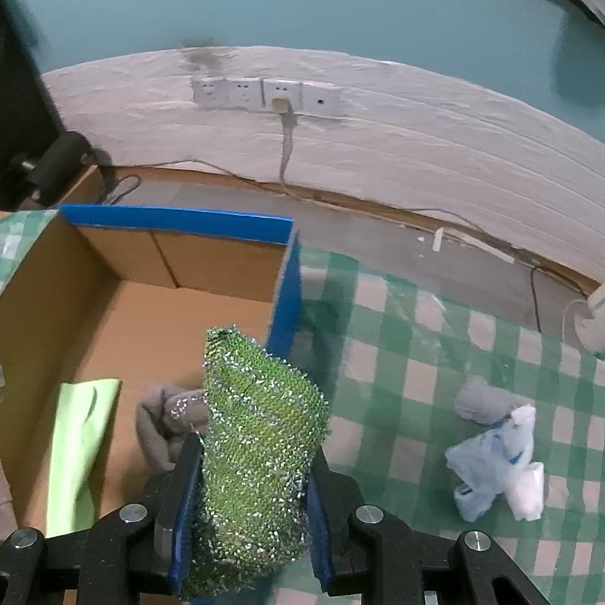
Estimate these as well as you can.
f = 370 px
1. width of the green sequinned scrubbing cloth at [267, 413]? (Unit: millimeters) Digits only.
29
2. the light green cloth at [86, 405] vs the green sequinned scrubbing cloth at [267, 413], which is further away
light green cloth
